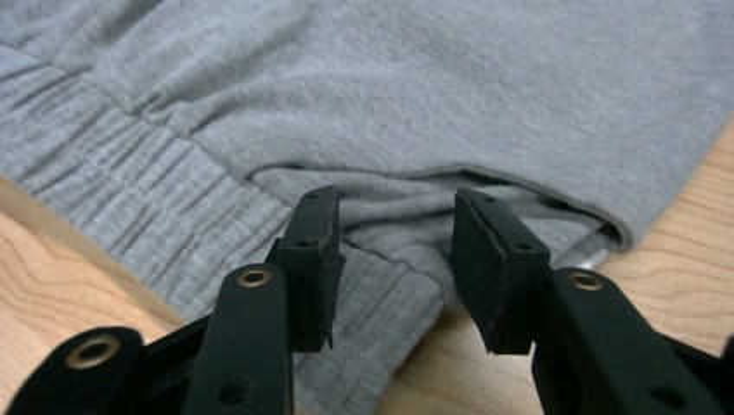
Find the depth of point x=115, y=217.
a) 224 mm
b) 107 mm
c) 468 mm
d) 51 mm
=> b
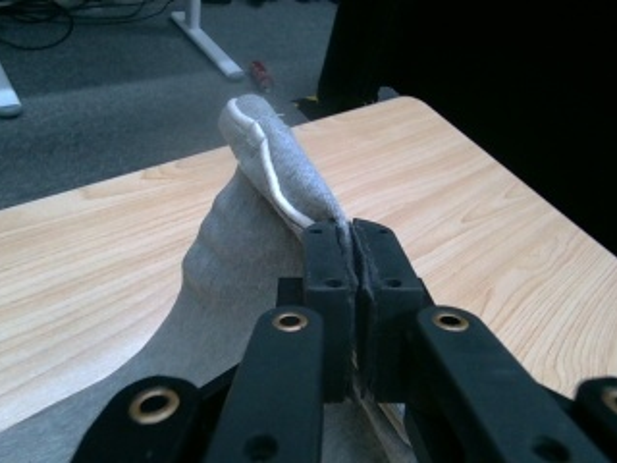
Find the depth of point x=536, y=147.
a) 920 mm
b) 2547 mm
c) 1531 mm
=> a
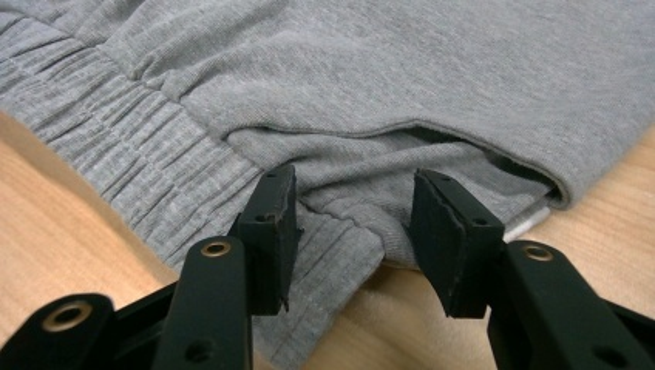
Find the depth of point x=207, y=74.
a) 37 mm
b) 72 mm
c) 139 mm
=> c
